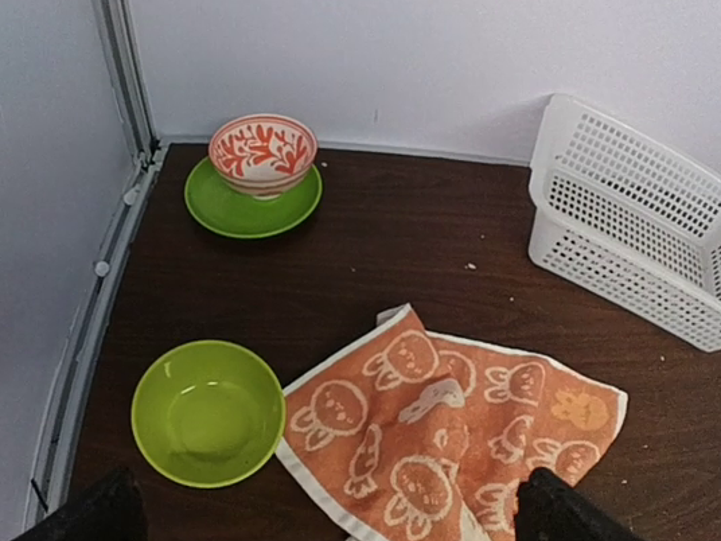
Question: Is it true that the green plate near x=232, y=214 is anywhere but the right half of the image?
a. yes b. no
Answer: a

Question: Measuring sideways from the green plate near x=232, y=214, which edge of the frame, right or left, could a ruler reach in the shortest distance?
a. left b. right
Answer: a

